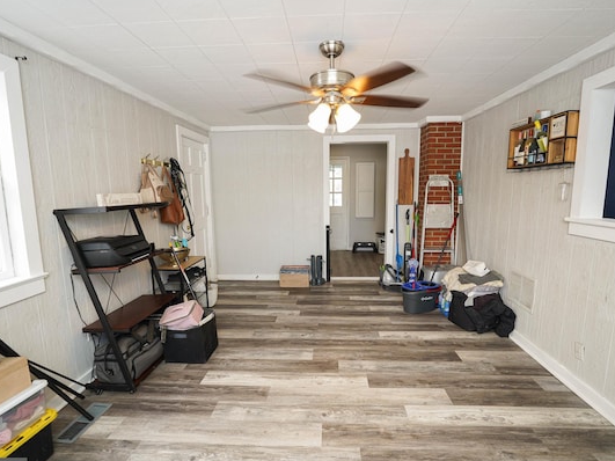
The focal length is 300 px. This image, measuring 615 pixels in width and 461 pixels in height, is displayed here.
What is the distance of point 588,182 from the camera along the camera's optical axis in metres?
2.10

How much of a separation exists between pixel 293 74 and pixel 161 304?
227 centimetres

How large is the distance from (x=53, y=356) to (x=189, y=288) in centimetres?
120

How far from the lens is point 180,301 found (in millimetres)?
3128

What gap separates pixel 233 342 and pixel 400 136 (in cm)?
362

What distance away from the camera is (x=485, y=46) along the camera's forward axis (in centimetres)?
205

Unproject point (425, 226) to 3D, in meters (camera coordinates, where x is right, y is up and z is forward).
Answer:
(1.65, 0.05, 4.15)

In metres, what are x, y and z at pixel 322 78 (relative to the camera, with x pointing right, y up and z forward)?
(0.09, 0.91, 1.84)

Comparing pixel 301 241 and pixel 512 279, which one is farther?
pixel 301 241

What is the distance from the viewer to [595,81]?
1997mm

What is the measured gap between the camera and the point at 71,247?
203 cm

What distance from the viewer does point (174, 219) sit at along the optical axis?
137 inches

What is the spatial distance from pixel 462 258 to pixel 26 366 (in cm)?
436

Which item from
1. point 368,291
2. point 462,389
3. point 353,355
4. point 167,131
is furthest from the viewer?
point 368,291

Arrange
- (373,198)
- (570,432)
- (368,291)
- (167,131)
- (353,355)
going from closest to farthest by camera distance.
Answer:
(570,432), (353,355), (167,131), (368,291), (373,198)

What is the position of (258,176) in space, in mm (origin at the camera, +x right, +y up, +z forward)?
(-757, 838, 4783)

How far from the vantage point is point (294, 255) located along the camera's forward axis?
489 cm

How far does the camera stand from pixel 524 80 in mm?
2660

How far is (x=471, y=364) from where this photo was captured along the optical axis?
2.43 meters

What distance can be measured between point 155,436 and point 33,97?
225cm

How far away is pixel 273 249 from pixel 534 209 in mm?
3471

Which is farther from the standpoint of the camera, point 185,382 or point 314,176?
point 314,176

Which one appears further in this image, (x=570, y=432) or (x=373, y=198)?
(x=373, y=198)
